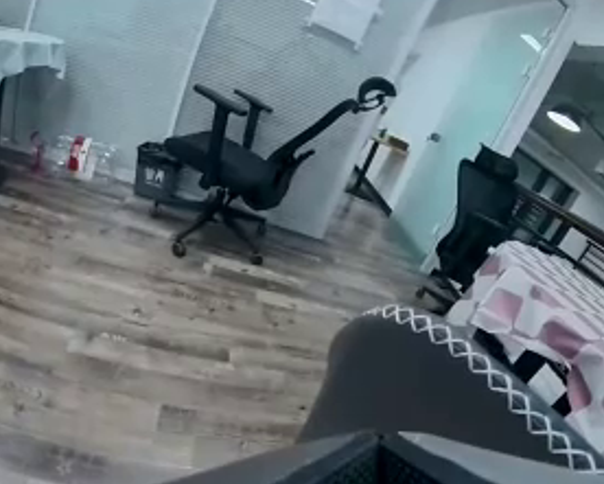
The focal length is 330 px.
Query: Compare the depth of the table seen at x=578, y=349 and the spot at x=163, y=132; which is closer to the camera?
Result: table seen at x=578, y=349
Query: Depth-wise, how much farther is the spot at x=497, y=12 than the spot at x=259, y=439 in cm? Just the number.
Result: 150
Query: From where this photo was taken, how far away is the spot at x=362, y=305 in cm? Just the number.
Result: 174
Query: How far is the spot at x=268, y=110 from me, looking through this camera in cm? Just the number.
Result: 186
